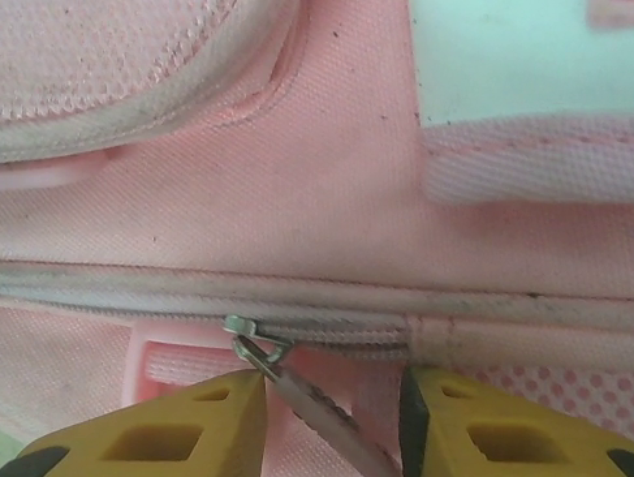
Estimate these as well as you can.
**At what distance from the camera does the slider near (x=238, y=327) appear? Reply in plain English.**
The slider near (x=238, y=327) sits about 95mm away.

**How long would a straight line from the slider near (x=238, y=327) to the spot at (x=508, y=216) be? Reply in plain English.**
~51mm

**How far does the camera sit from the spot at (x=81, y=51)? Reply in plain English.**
About 80mm from the camera.

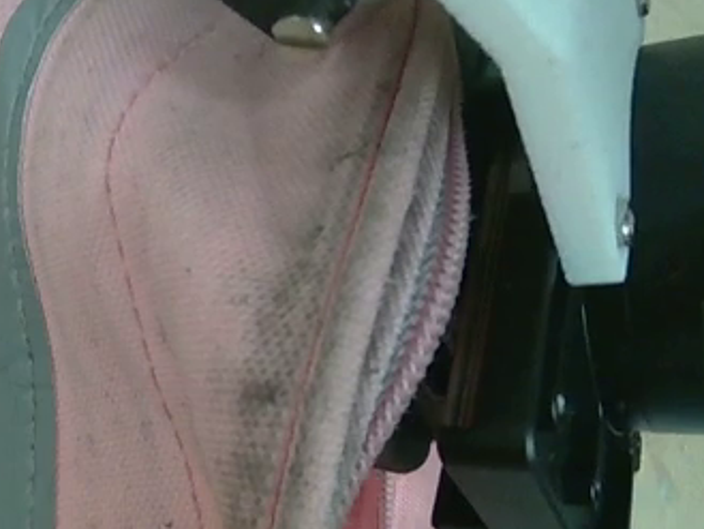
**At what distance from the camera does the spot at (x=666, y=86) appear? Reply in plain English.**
The spot at (x=666, y=86) sits about 112mm away.

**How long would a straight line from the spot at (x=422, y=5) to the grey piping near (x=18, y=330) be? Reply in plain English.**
~110mm

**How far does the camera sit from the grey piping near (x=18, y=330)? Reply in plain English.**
About 161mm from the camera.

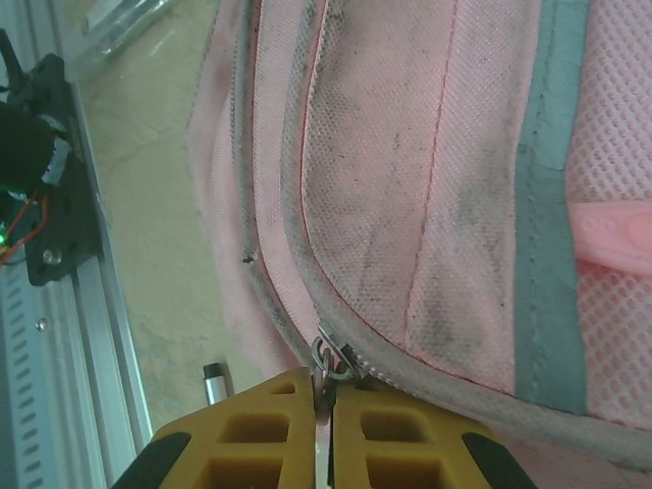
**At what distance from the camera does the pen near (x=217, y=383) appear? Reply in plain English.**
The pen near (x=217, y=383) sits about 217mm away.

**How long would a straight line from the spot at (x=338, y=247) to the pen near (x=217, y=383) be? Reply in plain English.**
~164mm

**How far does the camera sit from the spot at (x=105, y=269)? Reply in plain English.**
About 281mm from the camera.

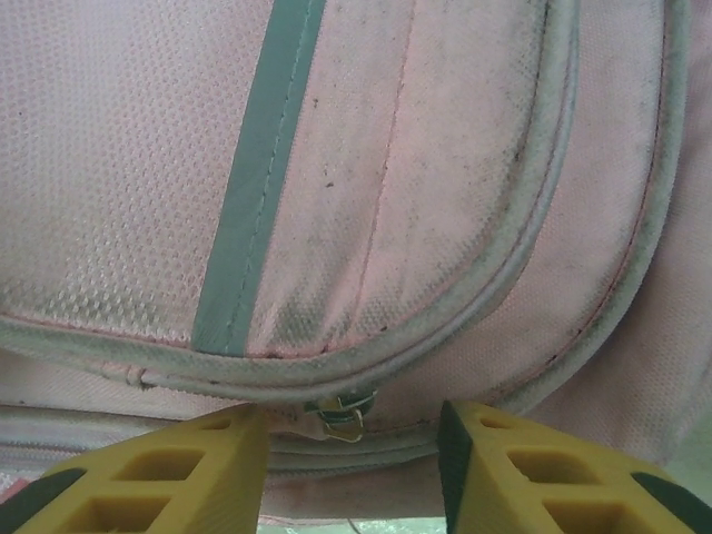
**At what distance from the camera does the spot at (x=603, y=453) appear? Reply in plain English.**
The spot at (x=603, y=453) sits about 69mm away.

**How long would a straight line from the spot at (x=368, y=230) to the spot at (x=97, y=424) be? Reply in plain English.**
~74mm

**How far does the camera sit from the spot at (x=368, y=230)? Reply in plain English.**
About 76mm from the camera.

